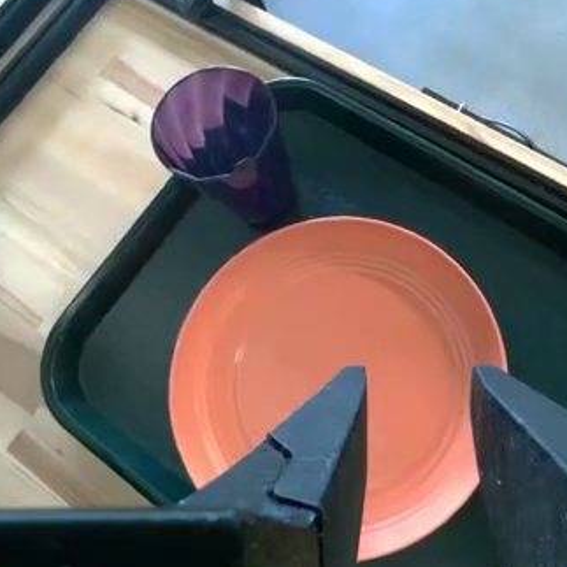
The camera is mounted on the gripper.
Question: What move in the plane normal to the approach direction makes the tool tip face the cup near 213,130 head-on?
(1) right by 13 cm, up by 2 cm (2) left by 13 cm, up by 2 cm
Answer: 2

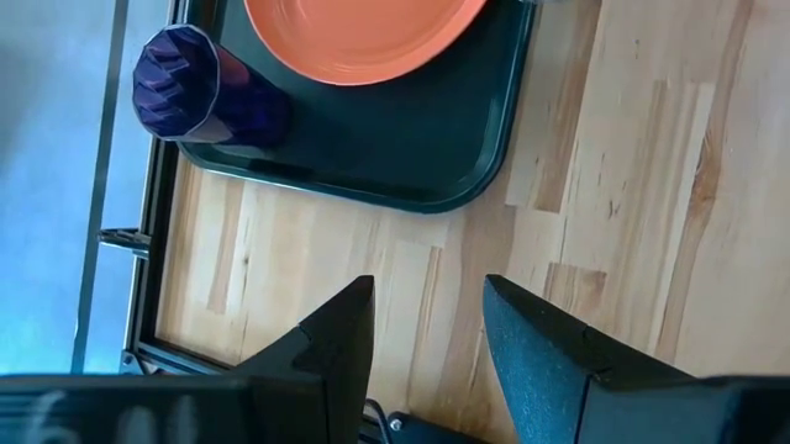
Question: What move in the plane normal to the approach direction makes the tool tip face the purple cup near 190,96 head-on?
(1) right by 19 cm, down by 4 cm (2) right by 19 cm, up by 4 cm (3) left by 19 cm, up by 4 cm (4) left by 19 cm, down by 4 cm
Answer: 3

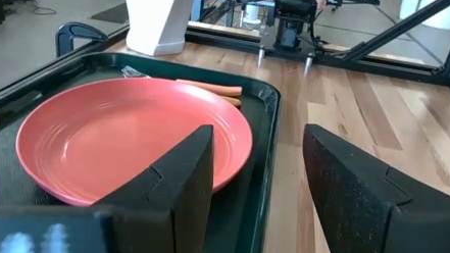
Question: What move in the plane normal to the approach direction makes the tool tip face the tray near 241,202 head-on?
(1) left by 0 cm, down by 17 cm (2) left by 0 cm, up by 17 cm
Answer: 1

